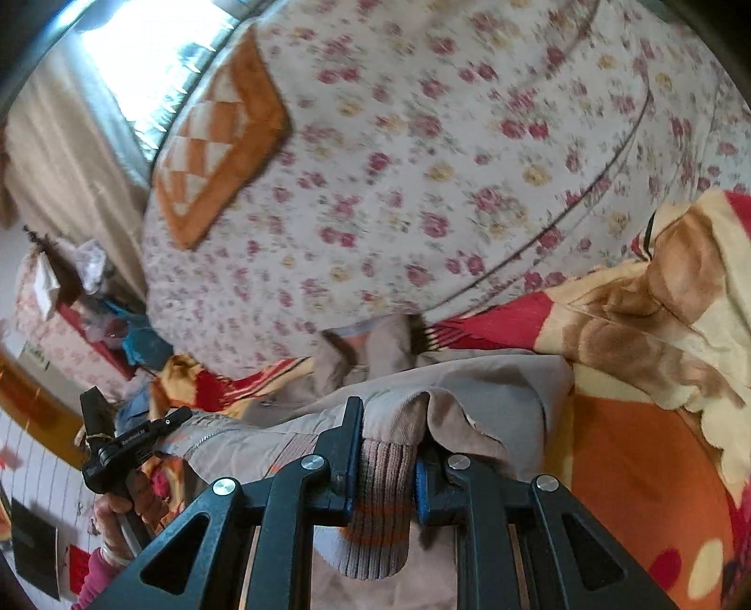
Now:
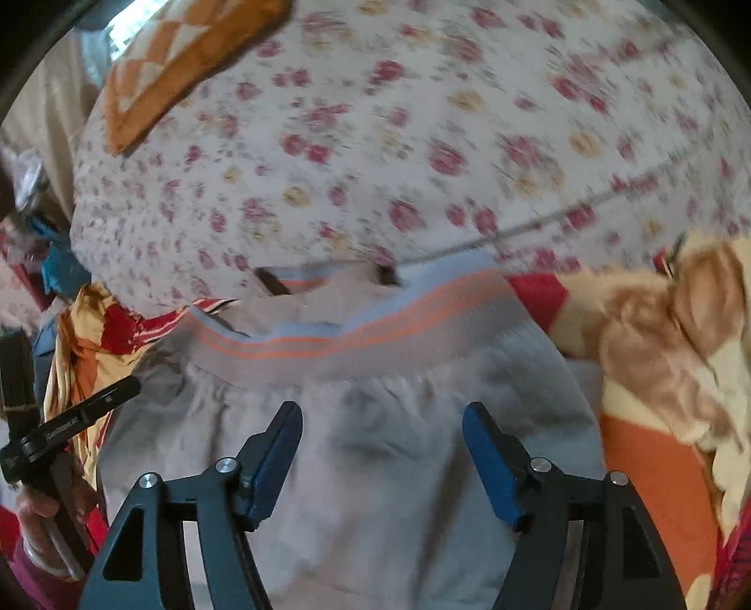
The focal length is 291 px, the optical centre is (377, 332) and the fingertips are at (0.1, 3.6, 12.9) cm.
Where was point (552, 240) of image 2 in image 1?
[532, 264]
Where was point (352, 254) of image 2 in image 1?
[388, 310]
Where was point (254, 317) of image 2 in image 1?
[325, 367]
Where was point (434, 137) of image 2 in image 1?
[423, 210]
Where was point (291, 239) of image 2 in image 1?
[343, 305]
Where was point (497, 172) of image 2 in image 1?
[473, 225]
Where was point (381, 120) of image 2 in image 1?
[384, 205]
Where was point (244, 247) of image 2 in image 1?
[310, 315]
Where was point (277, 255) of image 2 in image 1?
[335, 319]
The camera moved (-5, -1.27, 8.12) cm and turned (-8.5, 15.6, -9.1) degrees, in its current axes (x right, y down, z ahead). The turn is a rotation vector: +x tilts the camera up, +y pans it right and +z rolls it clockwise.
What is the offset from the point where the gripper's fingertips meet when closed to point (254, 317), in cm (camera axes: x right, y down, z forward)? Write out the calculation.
Same point in image 1: (325, 367)
Lens distortion: too large to triangulate
Estimated depth ≈ 26.4 cm
Right of the camera ≈ -12.0 cm
Down from the camera ≈ -1.4 cm
From the fingertips = (right, down, depth) - fingertips = (-12.0, -1.4, 26.4) - (0.1, 3.6, 12.9) = (-12.1, -5.0, 13.5) cm
Between the fingers? no
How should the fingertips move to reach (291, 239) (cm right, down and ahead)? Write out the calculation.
Same point in image 1: (343, 305)
Lens distortion: too large to triangulate
Estimated depth ≈ 27.1 cm
Right of the camera ≈ -8.6 cm
Down from the camera ≈ -9.3 cm
From the fingertips = (right, down, depth) - fingertips = (-8.6, -9.3, 27.1) - (0.1, 3.6, 12.9) = (-8.7, -12.9, 14.2) cm
Between the fingers? no
